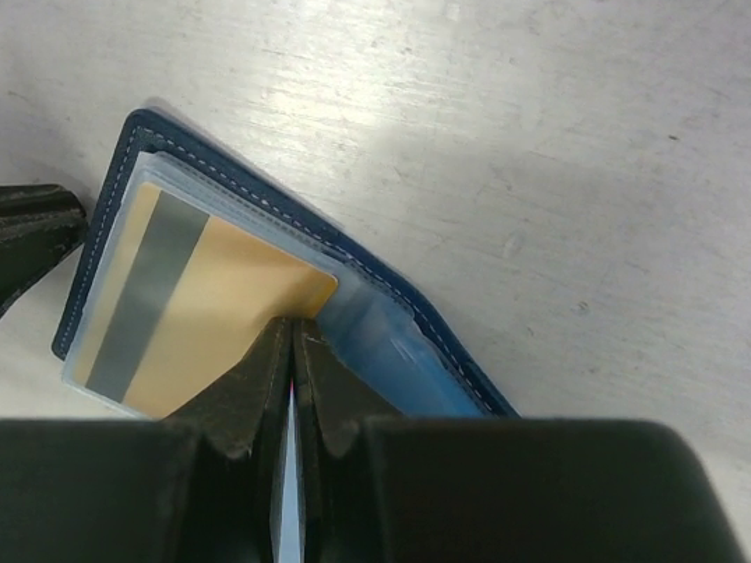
Please estimate how far the tan-gold credit card lies ahead of the gripper tips along its pointing axis.
0.7 cm.

Which way to the tan-gold credit card from the tool tip, left or right?
Left.

How far is the card holder near (x=380, y=324) displaced sideways from the gripper fingers?
Right: 2.3 cm.

